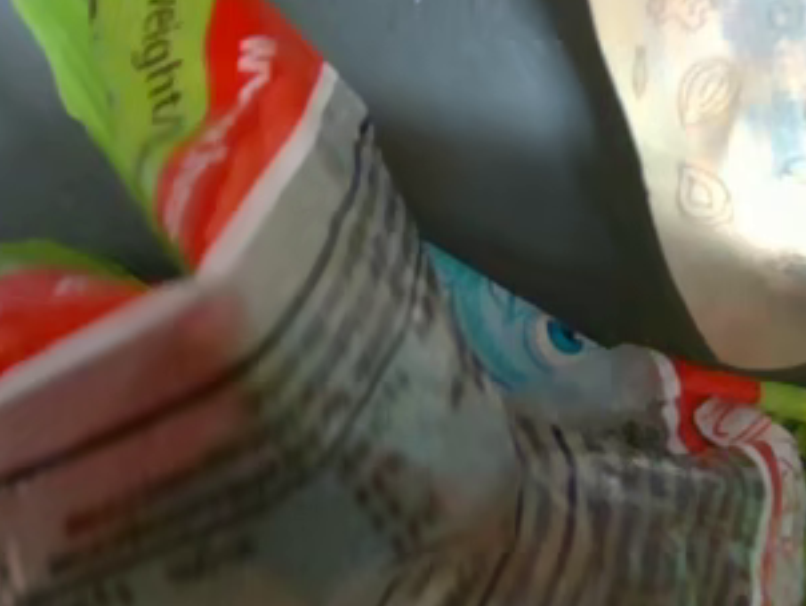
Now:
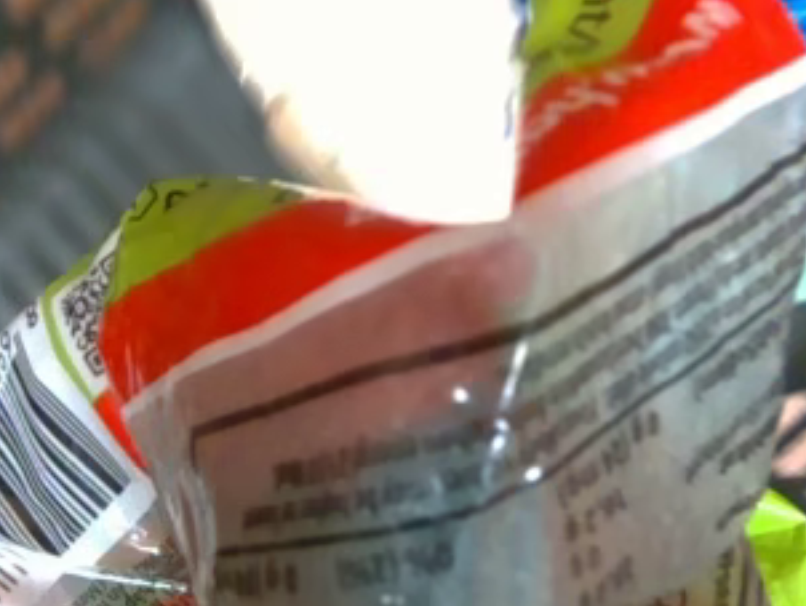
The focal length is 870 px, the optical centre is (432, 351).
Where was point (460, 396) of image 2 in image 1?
moved
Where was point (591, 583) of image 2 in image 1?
moved
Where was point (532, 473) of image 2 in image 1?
moved
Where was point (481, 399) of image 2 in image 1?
moved
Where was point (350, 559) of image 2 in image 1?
moved
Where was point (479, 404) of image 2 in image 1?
moved
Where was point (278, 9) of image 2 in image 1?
out of view
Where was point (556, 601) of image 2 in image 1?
moved
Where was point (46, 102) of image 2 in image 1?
out of view
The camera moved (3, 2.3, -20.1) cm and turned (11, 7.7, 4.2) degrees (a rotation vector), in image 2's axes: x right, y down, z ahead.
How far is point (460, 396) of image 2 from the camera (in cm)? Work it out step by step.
Match in image 1: it moved, so can't triangulate
Estimated depth: about 6.0 cm
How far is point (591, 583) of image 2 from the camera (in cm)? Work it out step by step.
Match in image 1: it moved, so can't triangulate
Estimated depth: about 6.3 cm
